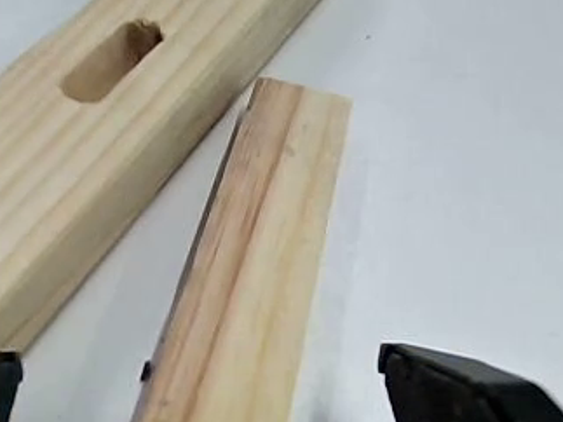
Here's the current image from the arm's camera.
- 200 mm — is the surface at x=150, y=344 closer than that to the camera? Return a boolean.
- true
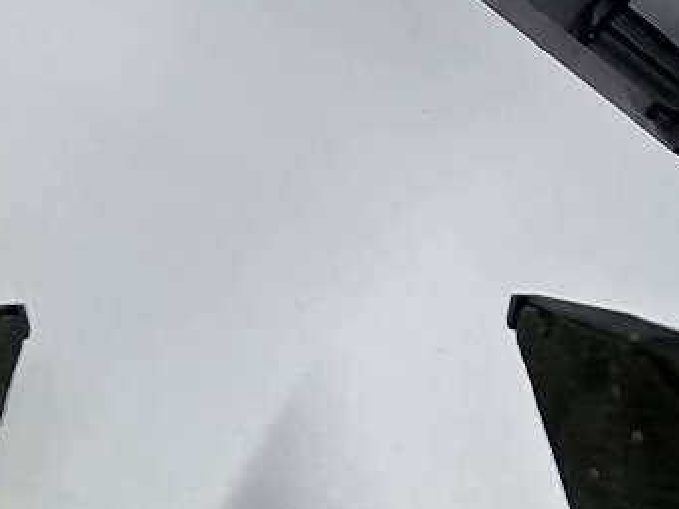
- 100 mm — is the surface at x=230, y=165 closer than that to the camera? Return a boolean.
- false
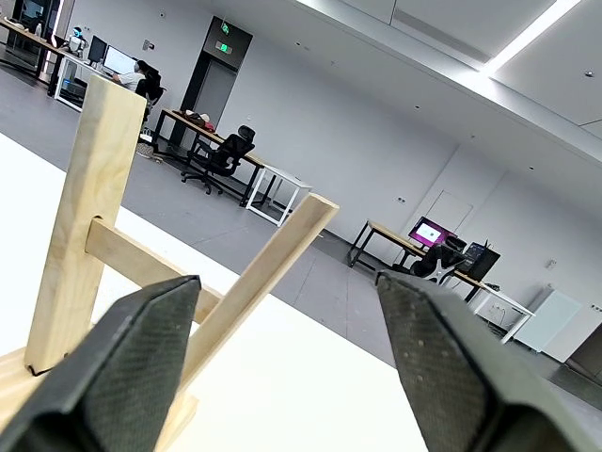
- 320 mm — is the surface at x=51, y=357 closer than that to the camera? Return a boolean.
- true
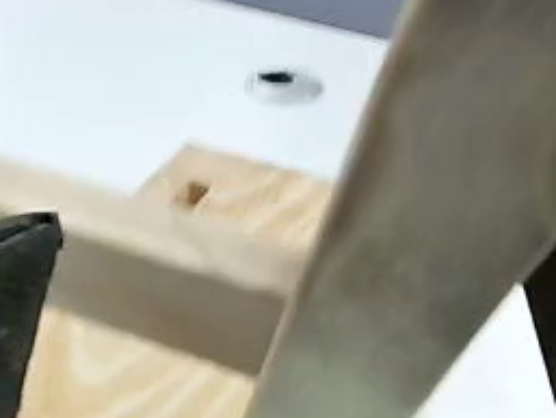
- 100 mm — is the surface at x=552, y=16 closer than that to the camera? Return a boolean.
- true
